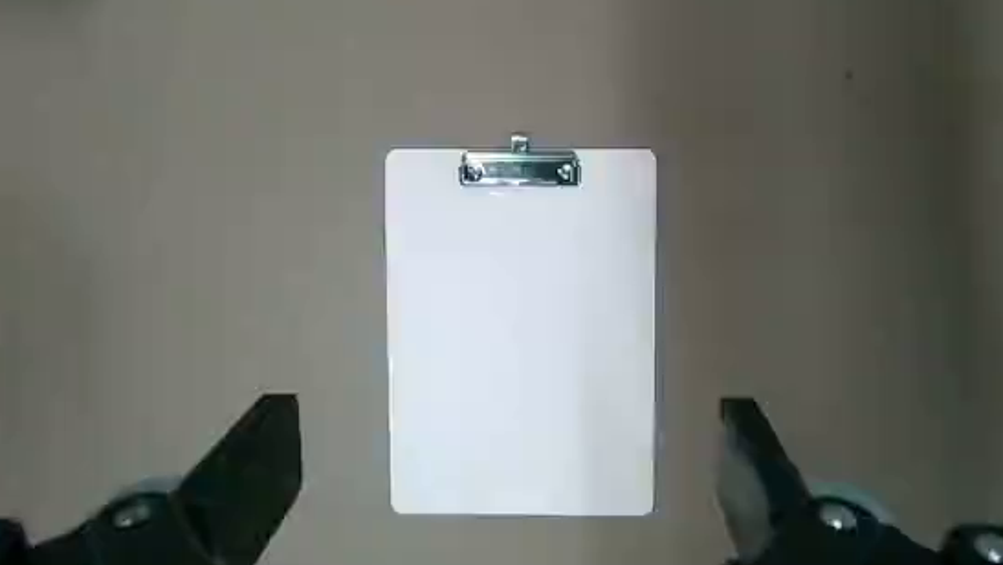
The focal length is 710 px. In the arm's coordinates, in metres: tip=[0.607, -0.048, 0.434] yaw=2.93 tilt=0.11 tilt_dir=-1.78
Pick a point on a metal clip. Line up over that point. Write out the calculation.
Metal clip: pixel (518, 166)
Going straight down, the gripper lands at: (550, 227)
Error right in the image ≈ -0.027 m
Error up in the image ≈ 0.050 m
Image right, in the arm's axes = (cos(yaw), sin(yaw)) = (cos(2.93), sin(2.93)) = (-0.978, 0.210)
Image up, in the arm's axes = (-sin(yaw), cos(yaw)) = (-0.210, -0.978)
Move = error right × image right + error up × image up = -0.027 × (-0.978, 0.210) + 0.050 × (-0.210, -0.978) = (0.016, -0.055) m
Target = tip + move = (0.607, -0.048) + (0.016, -0.055) = (0.623, -0.103) m
Distance to move = √(0.016² + (-0.055)²) = 0.057 m
Lined up already (within 0.02 m)? 0.057 ≥ 0.02, so no
